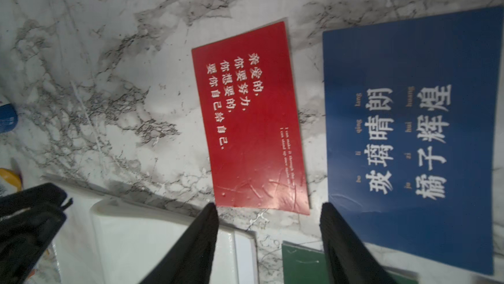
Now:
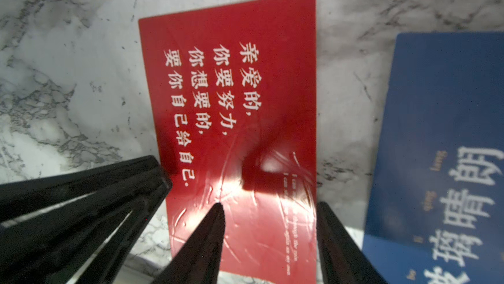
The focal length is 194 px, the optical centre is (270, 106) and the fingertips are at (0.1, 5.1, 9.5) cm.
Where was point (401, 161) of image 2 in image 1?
[339, 103]
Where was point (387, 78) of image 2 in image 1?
[325, 56]
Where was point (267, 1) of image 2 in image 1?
[260, 29]
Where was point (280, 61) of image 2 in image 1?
[271, 61]
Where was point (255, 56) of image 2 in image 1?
[257, 60]
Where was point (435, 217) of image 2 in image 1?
[364, 136]
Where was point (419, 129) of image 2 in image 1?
[345, 82]
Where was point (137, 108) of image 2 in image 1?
[188, 96]
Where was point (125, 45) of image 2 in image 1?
[180, 58]
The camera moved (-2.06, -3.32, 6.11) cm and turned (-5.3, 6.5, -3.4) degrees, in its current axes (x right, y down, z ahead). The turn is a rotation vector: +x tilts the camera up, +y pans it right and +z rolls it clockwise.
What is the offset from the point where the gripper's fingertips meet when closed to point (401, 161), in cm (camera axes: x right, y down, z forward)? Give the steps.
Match in image 1: (339, 103)
Lens distortion: small
With the camera's turn undone = (339, 103) rotated by (5.3, -6.5, 3.4) degrees = (316, 89)
Parallax in x = 316 - 401 = -85 px
Pixels from centre = 316 - 270 = 46 px
Depth = (focal length * move right - pixels from centre * move ahead) / parallax = (194 * (-2.06) - 46 * 6.11) / (-85) = (-399.64 - 281.06) / (-85) = -680.7 / (-85) = 8.0 cm
Right of the camera ~ 5.4 cm
Down from the camera ~ 2.1 cm
From the fingertips = (right, down, depth) - fingertips = (5.4, 2.1, 8.0) - (0.1, 5.1, 9.5) = (5.3, -3.0, -1.5) cm
Would the fingertips close on that exact spot? no
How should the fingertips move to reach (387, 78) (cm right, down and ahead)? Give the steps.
Match in image 1: (325, 56)
Lens distortion: small
With the camera's turn undone = (325, 56) rotated by (5.3, -6.5, 3.4) degrees = (306, 41)
Parallax in x = 306 - 387 = -81 px
Pixels from centre = 306 - 270 = 36 px
Depth = (focal length * move right - pixels from centre * move ahead) / parallax = (194 * (-2.06) - 36 * 6.11) / (-81) = (-399.64 - 219.96) / (-81) = -619.6 / (-81) = 7.6 cm
Right of the camera = (x - centre x) * depth / focal length = (387 - 270) * 7.6 / 194 = 4.6 cm
Down from the camera = (y - centre y) * depth / focal length = (78 - 106) * 7.6 / 194 = -1.1 cm
From the fingertips = (right, down, depth) - fingertips = (4.6, -1.1, 7.6) - (0.1, 5.1, 9.5) = (4.5, -6.2, -1.9) cm
Would the fingertips close on that exact spot? no
